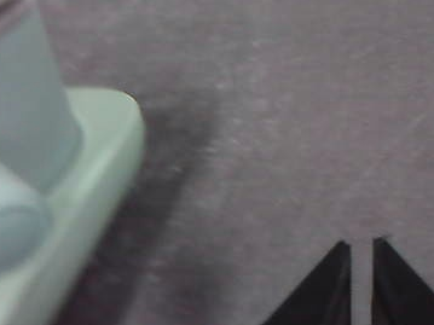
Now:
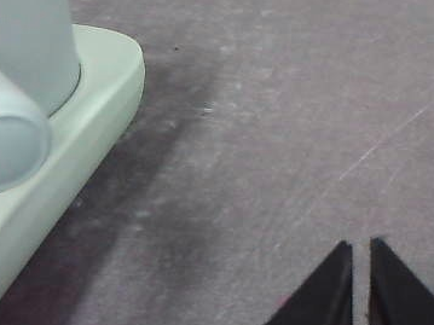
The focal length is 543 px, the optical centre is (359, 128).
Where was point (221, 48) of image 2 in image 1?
[218, 86]
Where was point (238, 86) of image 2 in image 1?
[237, 121]
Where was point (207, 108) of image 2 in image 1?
[209, 148]
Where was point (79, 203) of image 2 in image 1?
[96, 261]
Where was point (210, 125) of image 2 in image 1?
[214, 164]
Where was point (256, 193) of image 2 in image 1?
[264, 227]
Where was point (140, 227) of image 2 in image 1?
[155, 277]
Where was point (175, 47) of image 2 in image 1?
[173, 91]
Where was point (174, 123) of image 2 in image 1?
[179, 168]
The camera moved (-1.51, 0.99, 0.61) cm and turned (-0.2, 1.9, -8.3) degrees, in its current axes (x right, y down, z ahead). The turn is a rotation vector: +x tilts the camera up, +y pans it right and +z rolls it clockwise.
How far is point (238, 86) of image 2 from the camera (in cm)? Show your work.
Match in image 1: (237, 121)
Lens distortion: small
Without the rotation = (237, 121) rotated by (0.2, -1.9, 8.3) degrees = (220, 100)
Disparity in x = 220 - 238 = -18 px
Pixels from centre = 220 - 359 = -139 px
Depth = (focal length · move right - pixels from centre · move ahead) / disparity = (543 · (-1.51) - (-139) · 0.61) / (-18) = (-819.93 - (-84.79)) / (-18) = -735.14 / (-18) = 40.8 cm
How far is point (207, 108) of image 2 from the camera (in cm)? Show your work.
Match in image 1: (209, 148)
Lens distortion: small
Without the rotation = (209, 148) rotated by (0.2, -1.9, 8.3) degrees = (188, 123)
Disparity in x = 188 - 207 = -19 px
Pixels from centre = 188 - 359 = -171 px
Depth = (focal length · move right - pixels from centre · move ahead) / disparity = (543 · (-1.51) - (-171) · 0.61) / (-19) = (-819.93 - (-104.31)) / (-19) = -715.62 / (-19) = 37.7 cm
